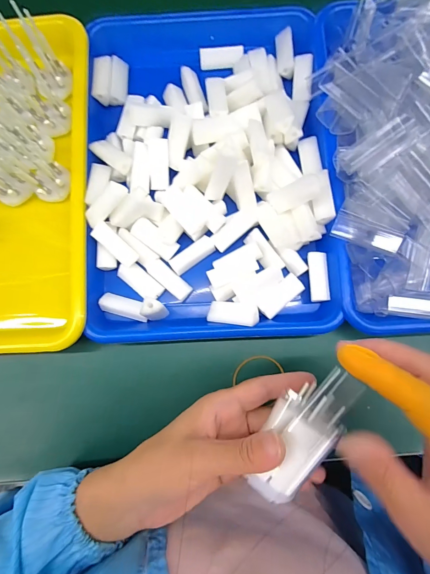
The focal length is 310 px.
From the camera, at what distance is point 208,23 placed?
34.4cm

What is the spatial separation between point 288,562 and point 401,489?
112 mm

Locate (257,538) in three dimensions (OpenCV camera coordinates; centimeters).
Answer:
(3.2, 19.0, 22.7)

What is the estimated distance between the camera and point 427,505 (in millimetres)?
152

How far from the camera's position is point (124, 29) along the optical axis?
0.336m

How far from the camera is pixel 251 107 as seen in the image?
0.316 m

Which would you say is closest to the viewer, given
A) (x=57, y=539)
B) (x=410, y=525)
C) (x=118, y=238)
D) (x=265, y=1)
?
(x=410, y=525)

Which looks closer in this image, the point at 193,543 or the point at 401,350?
the point at 401,350

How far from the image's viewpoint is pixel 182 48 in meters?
0.357

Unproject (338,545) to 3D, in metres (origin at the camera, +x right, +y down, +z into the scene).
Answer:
(0.095, 0.199, 0.232)

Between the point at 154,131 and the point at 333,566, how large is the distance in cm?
39.7

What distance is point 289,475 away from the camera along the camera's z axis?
0.189m

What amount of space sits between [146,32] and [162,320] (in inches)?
11.94

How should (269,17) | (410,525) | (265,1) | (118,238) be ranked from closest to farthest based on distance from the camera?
1. (410,525)
2. (118,238)
3. (269,17)
4. (265,1)

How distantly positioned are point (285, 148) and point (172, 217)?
13.5 cm

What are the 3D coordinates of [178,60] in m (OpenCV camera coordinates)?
(-0.041, -0.252, 0.363)

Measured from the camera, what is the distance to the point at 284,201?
0.290 metres

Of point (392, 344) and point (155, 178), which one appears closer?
point (392, 344)

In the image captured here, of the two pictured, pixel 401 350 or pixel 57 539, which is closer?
pixel 401 350

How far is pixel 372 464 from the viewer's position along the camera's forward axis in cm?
16.0

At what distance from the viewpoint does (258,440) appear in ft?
0.602

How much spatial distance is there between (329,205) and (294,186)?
0.037 m
